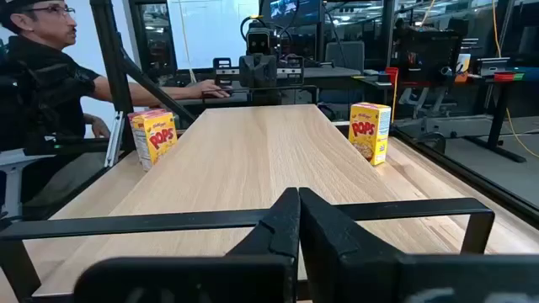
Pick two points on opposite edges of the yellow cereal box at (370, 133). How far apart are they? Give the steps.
Actual size ≈ 8.4 cm
Edge pixels: (349, 131), (387, 135)
Apparent size = √((387 - 349)² + (135 - 131)²) = 38 px
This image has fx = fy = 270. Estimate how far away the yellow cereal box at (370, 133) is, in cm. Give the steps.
Distance = focal length × actual size / apparent size = 270 × 8.4 / 38 = 59.7 cm
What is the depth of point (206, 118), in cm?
42.0
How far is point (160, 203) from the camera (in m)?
0.19
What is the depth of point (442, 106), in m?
3.50
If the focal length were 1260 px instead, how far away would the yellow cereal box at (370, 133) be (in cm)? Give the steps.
Distance = focal length × actual size / apparent size = 1260 × 8.4 / 38 = 278.5 cm
